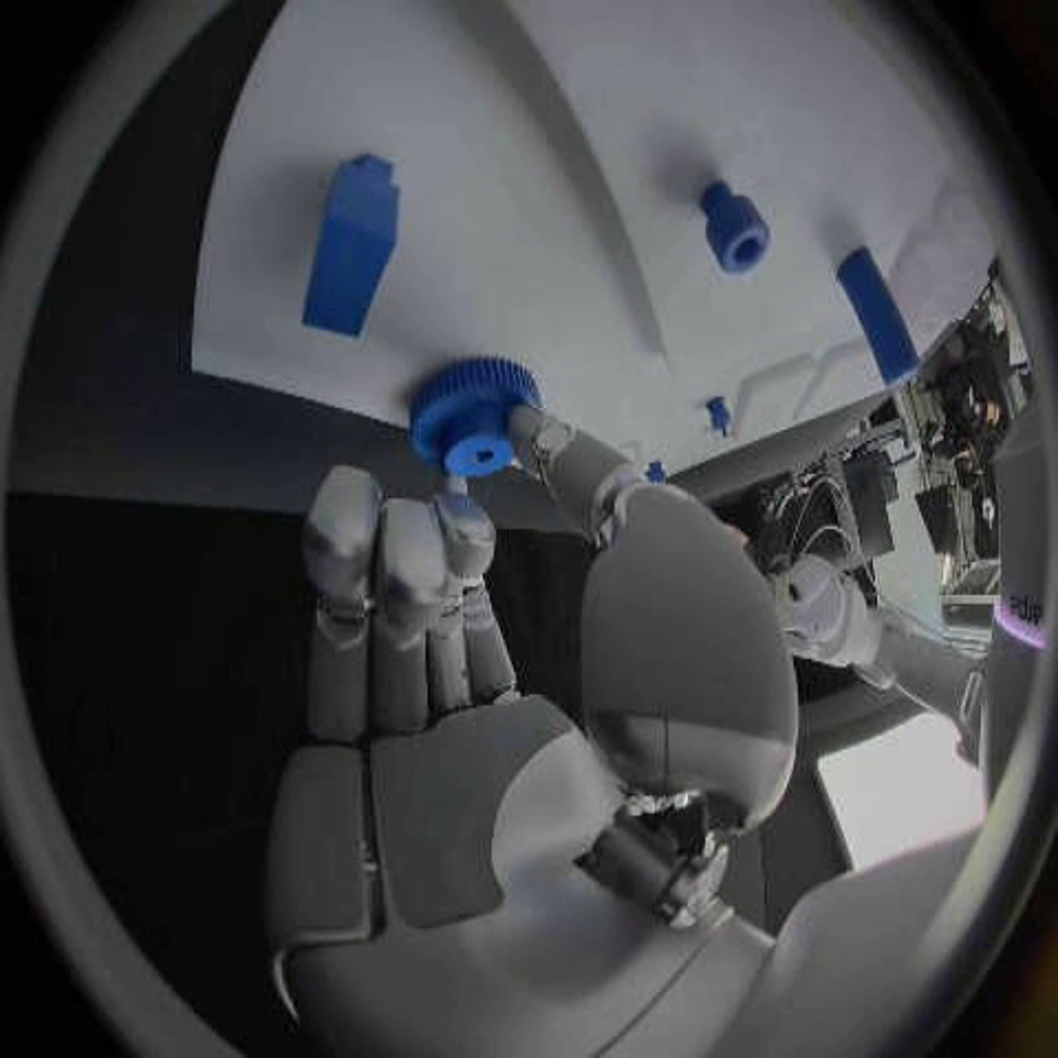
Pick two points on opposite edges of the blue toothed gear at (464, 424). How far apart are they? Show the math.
True size ≈ 4.5 cm
Opposite edges: (442, 465), (501, 359)
Apparent size = √((501 − 442)² + (465 − 359)²) = 121 px
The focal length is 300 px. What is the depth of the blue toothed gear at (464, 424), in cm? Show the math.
Distance from the camera = focal length × true size ÷ apparent size = 300 × 4.5 ÷ 121 = 11.2 cm
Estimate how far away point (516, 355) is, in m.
0.109
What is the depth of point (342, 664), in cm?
6.9
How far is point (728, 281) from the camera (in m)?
0.069
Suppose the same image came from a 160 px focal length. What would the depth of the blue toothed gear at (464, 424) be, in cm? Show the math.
Distance from the camera = focal length × true size ÷ apparent size = 160 × 4.5 ÷ 121 = 6.0 cm
